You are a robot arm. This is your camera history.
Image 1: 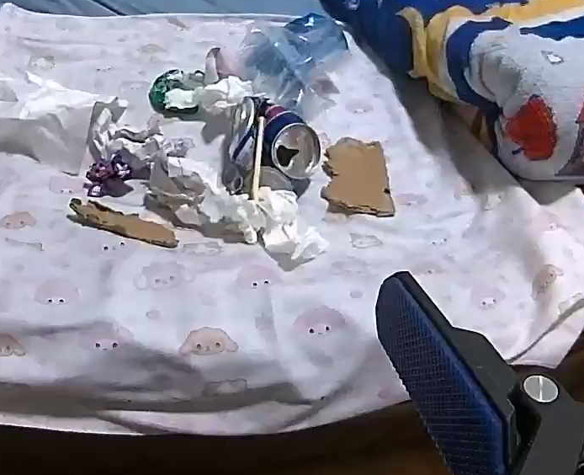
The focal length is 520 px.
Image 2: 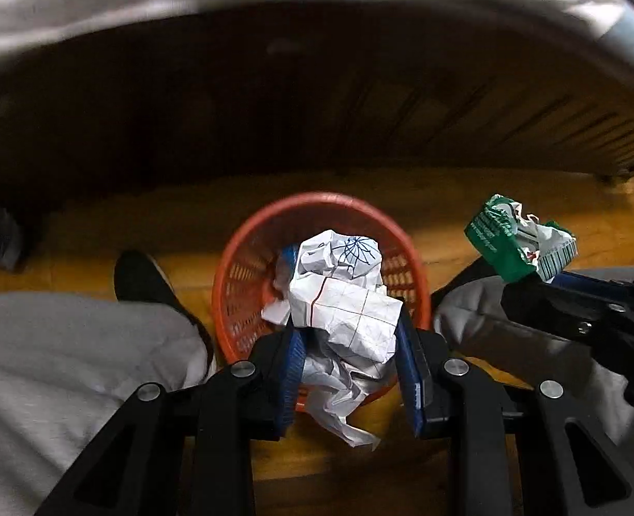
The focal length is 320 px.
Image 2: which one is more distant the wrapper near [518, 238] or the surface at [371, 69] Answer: Between the wrapper near [518, 238] and the surface at [371, 69], the greater distance from the camera belongs to the surface at [371, 69].
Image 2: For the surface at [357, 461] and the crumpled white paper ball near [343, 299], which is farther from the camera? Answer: Between the surface at [357, 461] and the crumpled white paper ball near [343, 299], the greater distance from the camera belongs to the surface at [357, 461].
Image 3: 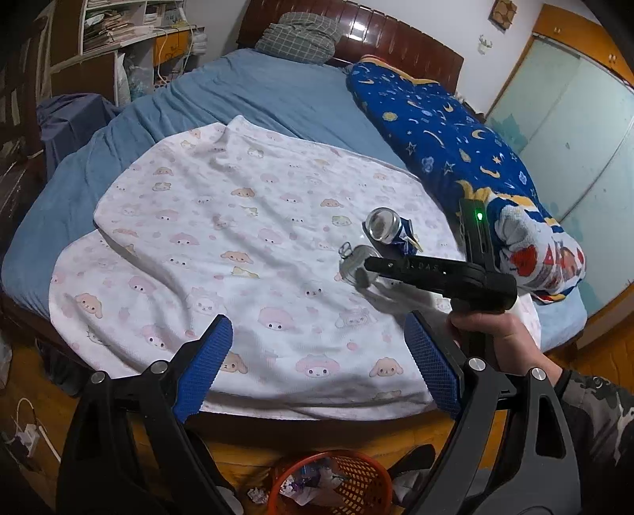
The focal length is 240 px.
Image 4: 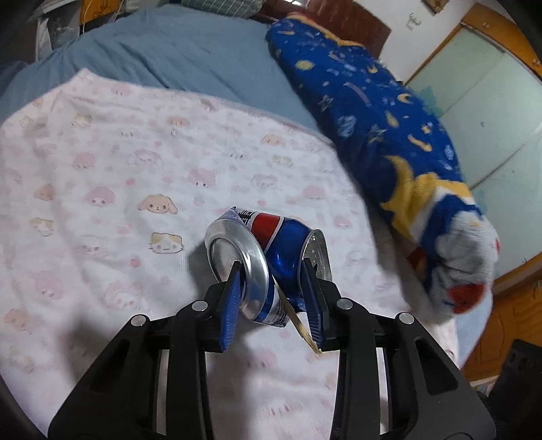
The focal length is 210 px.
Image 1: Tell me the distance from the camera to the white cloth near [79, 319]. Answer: From where the picture was taken, the white cloth near [79, 319] is about 32.8 centimetres away.
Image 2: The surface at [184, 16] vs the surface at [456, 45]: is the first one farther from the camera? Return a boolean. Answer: false
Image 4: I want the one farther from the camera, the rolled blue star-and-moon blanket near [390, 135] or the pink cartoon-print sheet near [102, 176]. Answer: Depth comparison of the rolled blue star-and-moon blanket near [390, 135] and the pink cartoon-print sheet near [102, 176]: the farther is the rolled blue star-and-moon blanket.
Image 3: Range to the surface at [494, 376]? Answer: From the look of it, the surface at [494, 376] is 6.1 centimetres from the camera.
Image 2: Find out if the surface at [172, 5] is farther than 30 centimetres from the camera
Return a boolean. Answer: false
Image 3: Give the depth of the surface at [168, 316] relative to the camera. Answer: The surface at [168, 316] lies at roughly 18.4 centimetres from the camera.
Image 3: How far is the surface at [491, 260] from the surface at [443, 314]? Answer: The vector from the surface at [491, 260] to the surface at [443, 314] has a length of 13.7 centimetres.
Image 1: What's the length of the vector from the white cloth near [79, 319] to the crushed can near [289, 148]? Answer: The Euclidean distance from the white cloth near [79, 319] to the crushed can near [289, 148] measures 24.6 centimetres.
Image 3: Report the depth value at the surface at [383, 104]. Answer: The surface at [383, 104] lies at roughly 78.3 centimetres from the camera.
